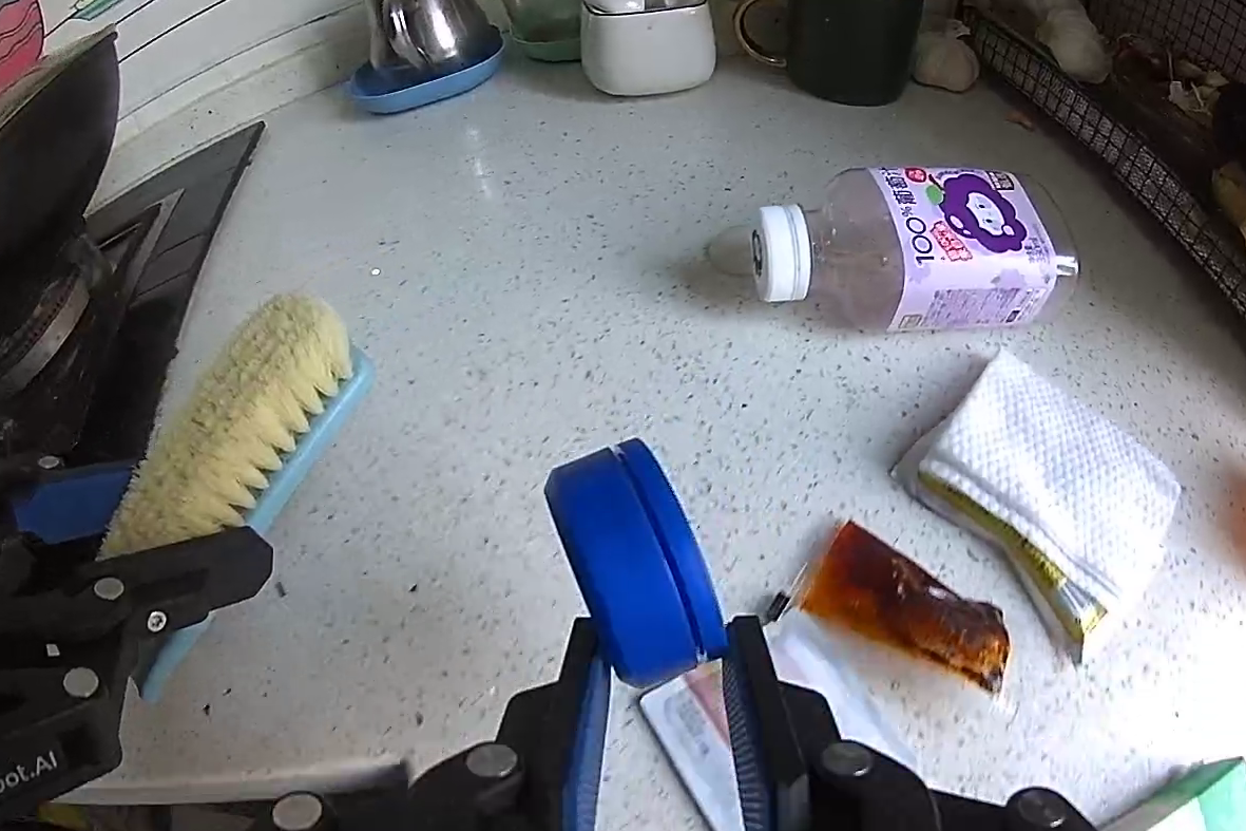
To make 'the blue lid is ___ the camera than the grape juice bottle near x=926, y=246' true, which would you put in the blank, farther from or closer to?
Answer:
closer to
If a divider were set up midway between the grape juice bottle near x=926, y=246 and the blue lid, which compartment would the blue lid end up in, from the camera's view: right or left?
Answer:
left
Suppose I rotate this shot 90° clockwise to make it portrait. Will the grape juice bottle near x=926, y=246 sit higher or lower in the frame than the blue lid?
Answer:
lower
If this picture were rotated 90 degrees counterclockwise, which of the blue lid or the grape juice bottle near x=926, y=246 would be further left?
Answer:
the grape juice bottle
